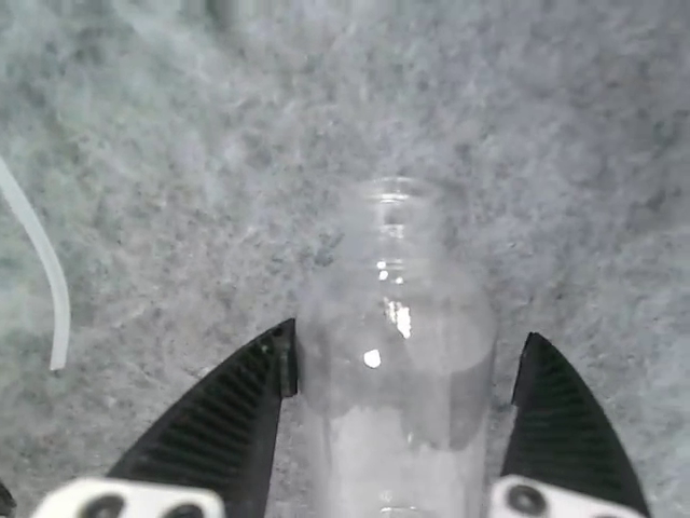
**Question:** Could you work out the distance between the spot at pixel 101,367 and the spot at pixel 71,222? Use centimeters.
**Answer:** It comes to 3.9 cm.

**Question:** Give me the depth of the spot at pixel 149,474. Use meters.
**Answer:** Around 0.079 m.

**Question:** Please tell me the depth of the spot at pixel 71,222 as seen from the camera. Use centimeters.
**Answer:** 11.1 cm.

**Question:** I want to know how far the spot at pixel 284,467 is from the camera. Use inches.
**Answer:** Roughly 5.4 in from the viewpoint.

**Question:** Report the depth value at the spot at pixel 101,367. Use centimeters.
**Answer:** 12.6 cm, roughly.

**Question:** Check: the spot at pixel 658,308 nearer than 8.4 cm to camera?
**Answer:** No

